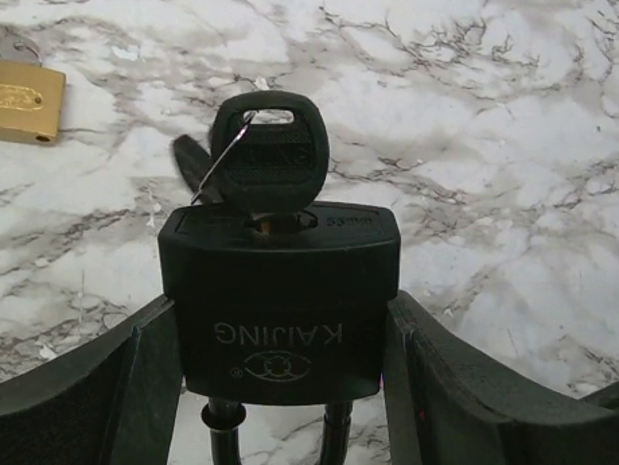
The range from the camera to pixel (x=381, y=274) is 12 centimetres.
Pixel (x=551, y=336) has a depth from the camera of 37 centimetres.
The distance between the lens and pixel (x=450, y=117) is 39 centimetres.
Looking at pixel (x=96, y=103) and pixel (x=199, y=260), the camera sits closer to pixel (x=199, y=260).
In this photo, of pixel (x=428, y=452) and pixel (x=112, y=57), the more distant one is pixel (x=112, y=57).
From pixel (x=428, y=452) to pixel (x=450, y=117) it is 34 centimetres.
